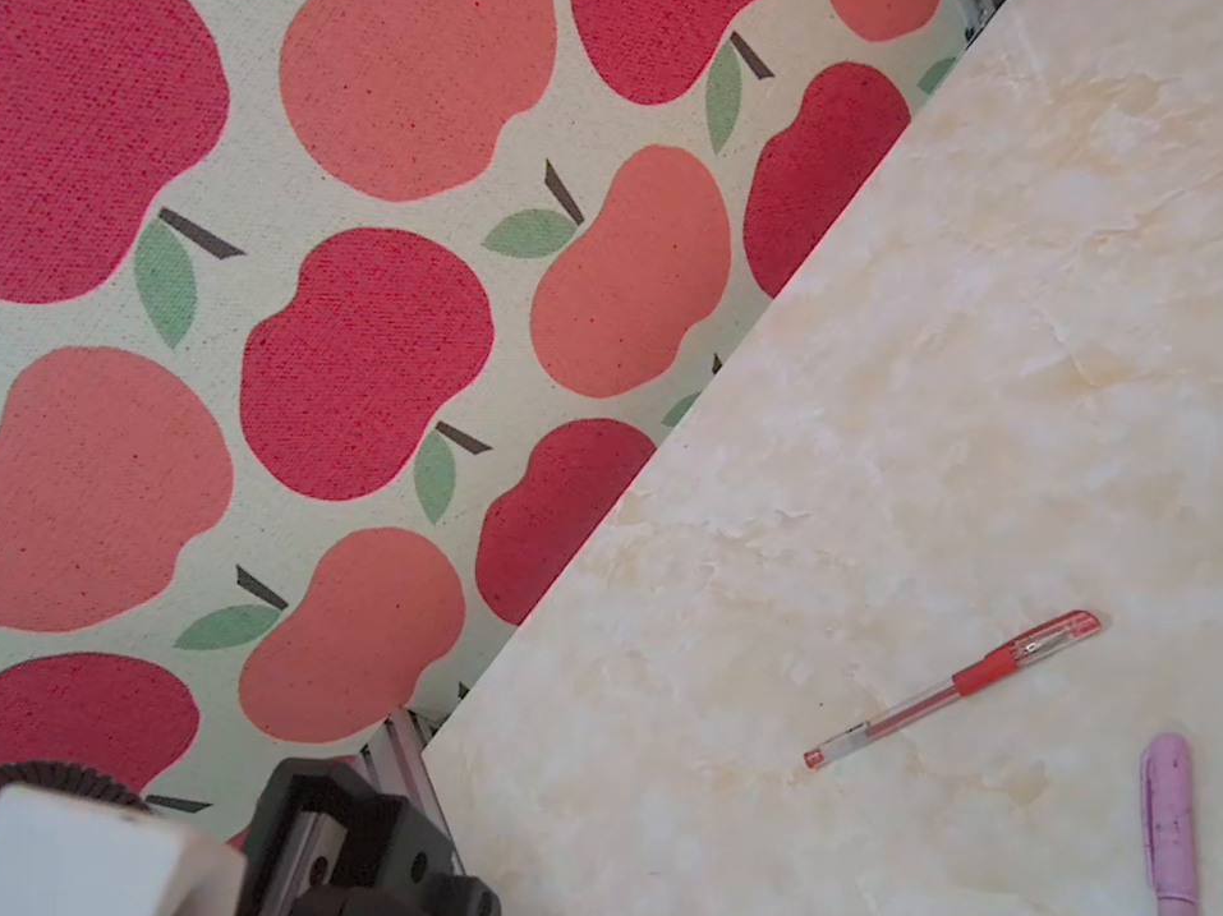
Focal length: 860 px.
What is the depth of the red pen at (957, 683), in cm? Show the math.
True size: about 15.2 cm
Edge pixels: (804, 761), (1095, 615)
Apparent size = sqrt((1095 - 804)^2 + (761 - 615)^2) = 326 px
Distance from the camera = focal length * true size / apparent size = 860 * 15.2 / 326 = 40.1 cm
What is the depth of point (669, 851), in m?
0.47
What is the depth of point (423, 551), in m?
0.66
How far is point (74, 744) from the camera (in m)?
0.59
